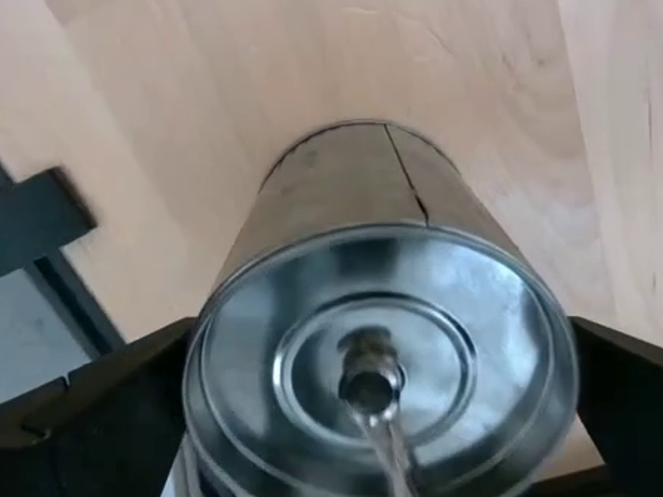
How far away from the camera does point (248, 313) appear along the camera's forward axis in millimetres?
85

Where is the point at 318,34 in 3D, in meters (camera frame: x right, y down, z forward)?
(-0.004, -0.066, 0.149)

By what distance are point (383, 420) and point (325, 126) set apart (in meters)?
0.102

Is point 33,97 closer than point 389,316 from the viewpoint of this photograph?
No

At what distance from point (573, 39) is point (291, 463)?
147mm

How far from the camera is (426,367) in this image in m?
0.089

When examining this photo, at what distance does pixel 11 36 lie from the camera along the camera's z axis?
15.0cm

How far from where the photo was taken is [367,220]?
0.080m

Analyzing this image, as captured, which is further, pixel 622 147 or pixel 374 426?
pixel 622 147

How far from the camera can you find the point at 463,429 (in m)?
0.094

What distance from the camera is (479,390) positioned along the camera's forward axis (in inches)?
3.58

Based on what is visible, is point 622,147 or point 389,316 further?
point 622,147

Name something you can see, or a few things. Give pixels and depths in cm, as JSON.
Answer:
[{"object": "silver candle stick holder", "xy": [373, 353], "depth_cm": 8.7}]

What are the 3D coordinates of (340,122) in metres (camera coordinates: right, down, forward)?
(0.003, -0.042, 0.160)

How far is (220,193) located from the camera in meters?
0.170

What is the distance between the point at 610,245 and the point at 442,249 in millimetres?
128

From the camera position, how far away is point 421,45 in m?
0.150
